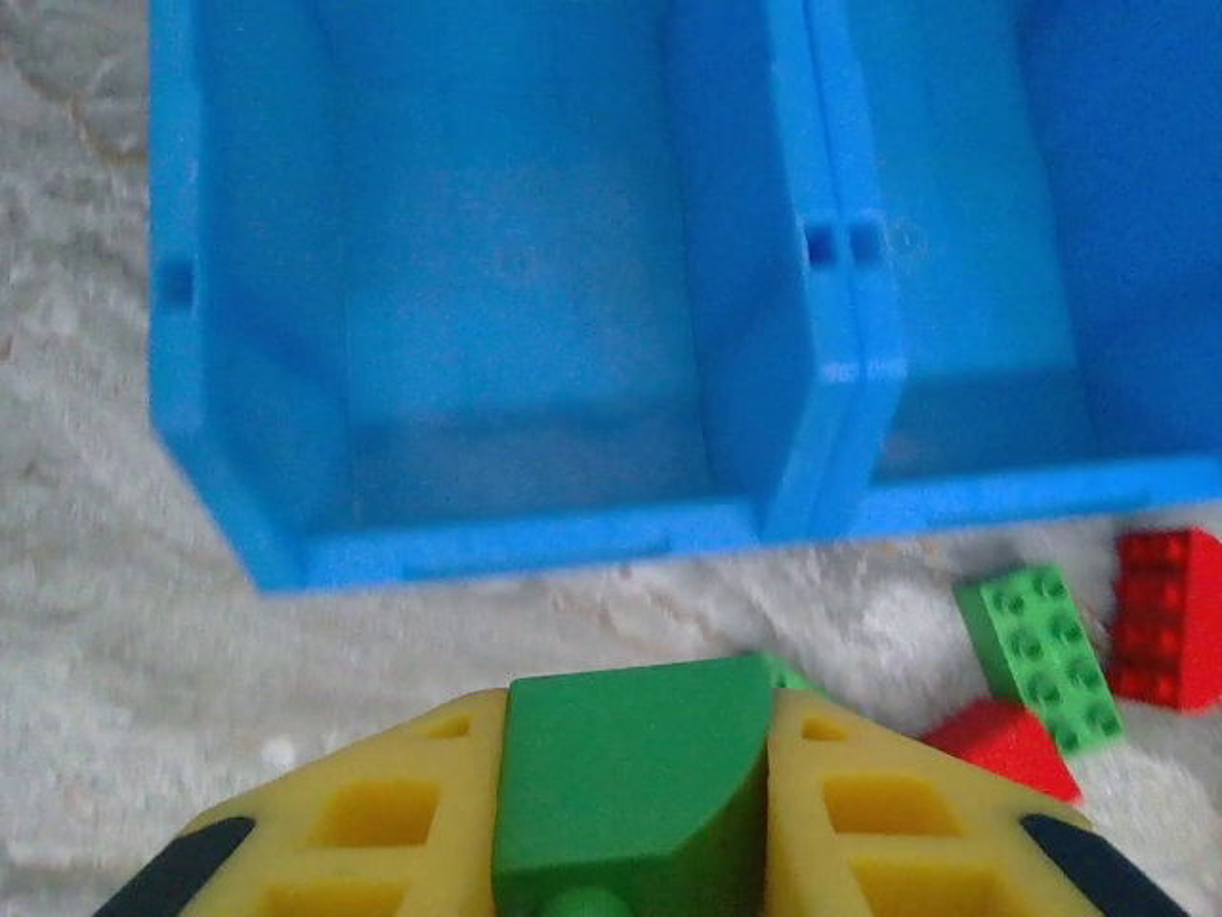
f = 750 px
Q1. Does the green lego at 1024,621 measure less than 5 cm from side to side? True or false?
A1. True.

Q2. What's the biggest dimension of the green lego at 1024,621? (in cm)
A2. 6.2 cm.

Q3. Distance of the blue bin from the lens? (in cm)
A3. 27.6 cm.

